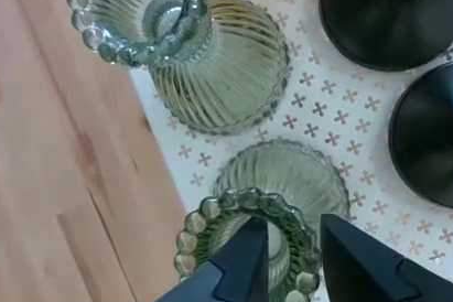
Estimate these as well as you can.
up/down move to align with the black holder at pixel [395, 18] (tool frame): up 6.4 centimetres
the black holder at pixel [395, 18] left-right relation to gripper: right
axial distance tip to the black holder at pixel [395, 18]: 7.4 centimetres
